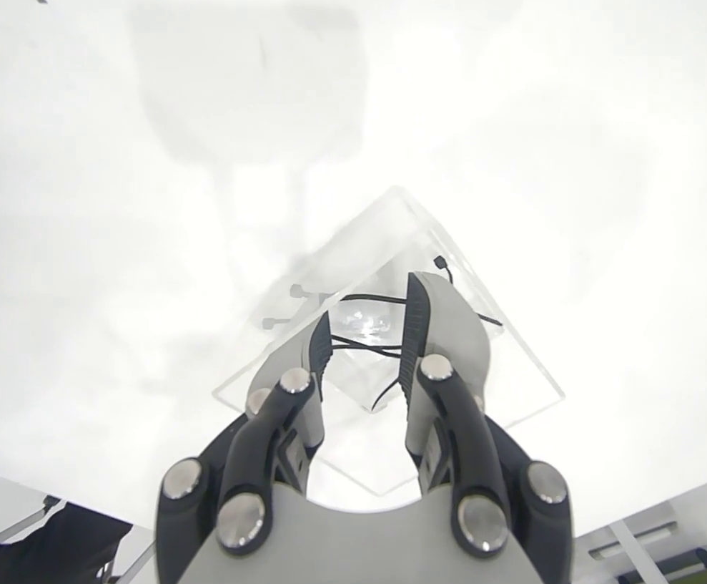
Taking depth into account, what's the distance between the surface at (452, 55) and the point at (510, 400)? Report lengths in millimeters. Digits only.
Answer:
168
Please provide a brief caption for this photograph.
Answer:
Gripper reaching into a clear container
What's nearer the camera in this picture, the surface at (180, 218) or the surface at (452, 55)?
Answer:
surface at (452, 55)
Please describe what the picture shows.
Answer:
A two-fingered robotic gripper is positioned over a transparent, angular container with several thin black cable-like strips in and around it, on a bright white surface.
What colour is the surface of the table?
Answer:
White
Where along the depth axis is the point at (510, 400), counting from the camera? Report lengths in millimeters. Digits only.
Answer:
177
